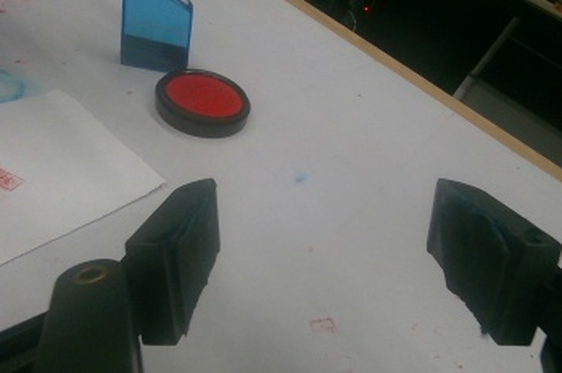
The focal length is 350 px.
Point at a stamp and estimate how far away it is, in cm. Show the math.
Location: (157, 34)
Opposite edges: (121, 36), (189, 36)
Apparent size = 189 - 121 = 68 px
Actual size ≈ 4.8 cm
Depth = focal length × actual size / apparent size = 350 × 4.8 / 68 = 24.7 cm
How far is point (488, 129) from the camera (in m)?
0.461
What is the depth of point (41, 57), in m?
0.246
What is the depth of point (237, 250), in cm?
19.3
